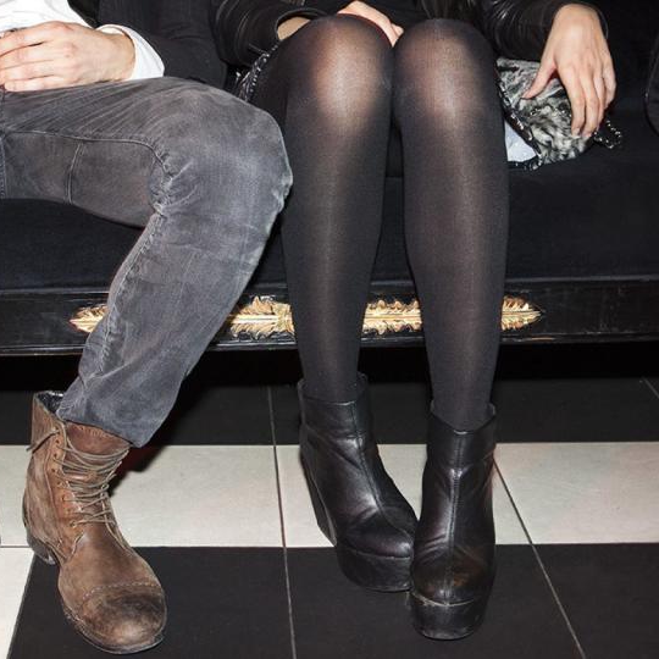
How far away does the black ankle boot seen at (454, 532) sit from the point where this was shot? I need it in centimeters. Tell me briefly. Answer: It's 153 cm away.
